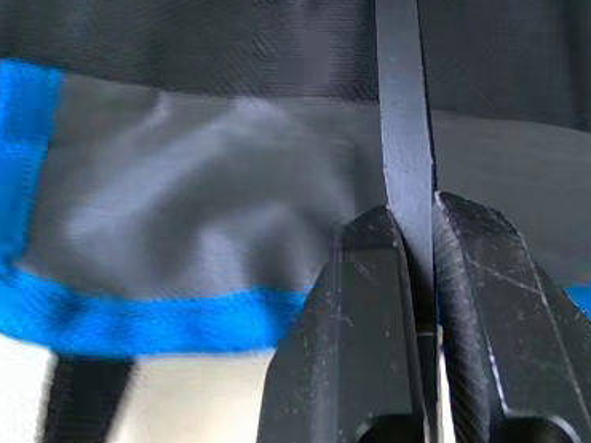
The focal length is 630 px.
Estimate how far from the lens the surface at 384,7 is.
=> Approximately 11.3 centimeters
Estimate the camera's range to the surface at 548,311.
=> Approximately 6.5 centimeters
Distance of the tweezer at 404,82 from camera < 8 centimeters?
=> Nope
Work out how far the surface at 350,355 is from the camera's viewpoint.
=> Approximately 6.3 centimeters
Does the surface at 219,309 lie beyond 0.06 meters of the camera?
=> Yep
